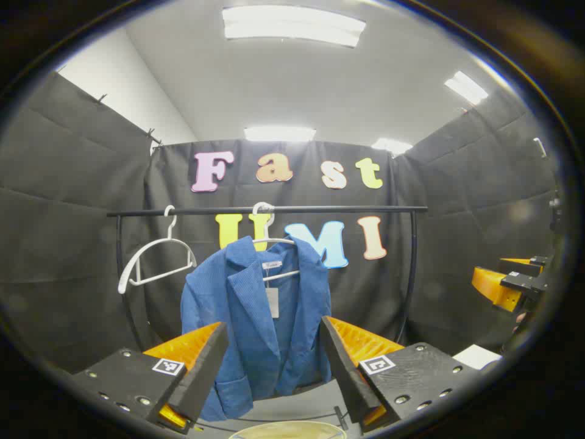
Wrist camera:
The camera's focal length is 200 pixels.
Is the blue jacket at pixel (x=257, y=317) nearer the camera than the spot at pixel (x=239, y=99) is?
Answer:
Yes
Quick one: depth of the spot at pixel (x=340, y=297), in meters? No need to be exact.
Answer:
1.04 m, roughly.
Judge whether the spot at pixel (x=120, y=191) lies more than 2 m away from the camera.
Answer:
No
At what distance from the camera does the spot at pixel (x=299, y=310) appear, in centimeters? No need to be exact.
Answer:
I'd say 44 cm.
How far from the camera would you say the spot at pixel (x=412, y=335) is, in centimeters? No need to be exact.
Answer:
I'd estimate 75 cm.
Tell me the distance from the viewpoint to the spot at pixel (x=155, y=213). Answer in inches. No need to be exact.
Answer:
The camera is 17 in from the spot at pixel (x=155, y=213).
